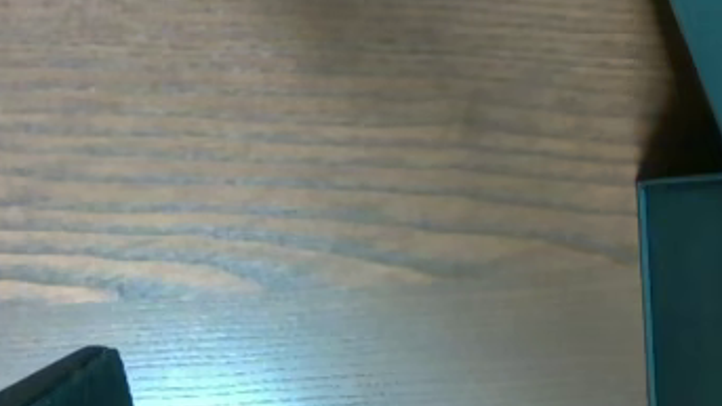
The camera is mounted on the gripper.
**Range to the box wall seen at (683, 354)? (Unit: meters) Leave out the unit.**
0.289

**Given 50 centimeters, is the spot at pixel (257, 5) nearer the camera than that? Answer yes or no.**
yes

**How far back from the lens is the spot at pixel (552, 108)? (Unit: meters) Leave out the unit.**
0.315

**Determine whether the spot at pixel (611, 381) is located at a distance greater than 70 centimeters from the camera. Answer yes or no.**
no

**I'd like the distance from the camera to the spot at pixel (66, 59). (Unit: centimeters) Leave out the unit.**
30.1

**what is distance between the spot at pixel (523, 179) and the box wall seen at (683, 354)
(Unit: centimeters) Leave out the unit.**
10.3

